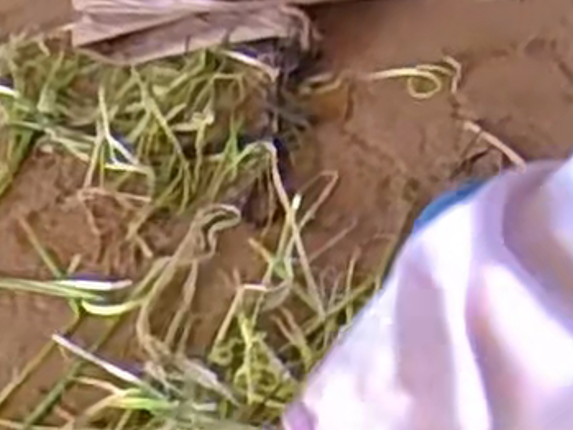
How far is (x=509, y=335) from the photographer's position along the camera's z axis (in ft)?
1.184

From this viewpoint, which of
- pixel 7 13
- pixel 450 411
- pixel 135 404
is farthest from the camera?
pixel 7 13

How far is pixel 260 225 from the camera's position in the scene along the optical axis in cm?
107.4

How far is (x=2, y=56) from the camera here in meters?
1.309

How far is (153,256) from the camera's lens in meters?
1.089

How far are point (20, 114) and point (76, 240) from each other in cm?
19.8

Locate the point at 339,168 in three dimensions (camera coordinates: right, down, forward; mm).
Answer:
(55, -48, 1116)

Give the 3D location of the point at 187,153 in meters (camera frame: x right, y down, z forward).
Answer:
(-0.103, -0.065, 1.164)

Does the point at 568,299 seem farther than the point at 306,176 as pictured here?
No

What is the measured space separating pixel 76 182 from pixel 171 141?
0.107 metres

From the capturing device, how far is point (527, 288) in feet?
1.187

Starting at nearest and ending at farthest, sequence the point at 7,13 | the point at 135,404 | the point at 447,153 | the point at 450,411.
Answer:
the point at 450,411, the point at 135,404, the point at 447,153, the point at 7,13

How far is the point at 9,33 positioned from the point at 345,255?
55.4cm

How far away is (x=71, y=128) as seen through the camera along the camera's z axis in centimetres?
120.9

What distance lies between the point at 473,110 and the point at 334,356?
77.4cm

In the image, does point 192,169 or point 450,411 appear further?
point 192,169

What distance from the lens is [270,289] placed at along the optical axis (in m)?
1.016

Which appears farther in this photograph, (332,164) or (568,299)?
(332,164)

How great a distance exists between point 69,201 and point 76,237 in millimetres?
47

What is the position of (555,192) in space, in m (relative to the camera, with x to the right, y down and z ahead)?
(0.099, -0.008, 0.390)

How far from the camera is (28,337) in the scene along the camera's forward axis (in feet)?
3.452

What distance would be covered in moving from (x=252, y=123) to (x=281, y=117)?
0.033 m

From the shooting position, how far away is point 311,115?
45.69 inches
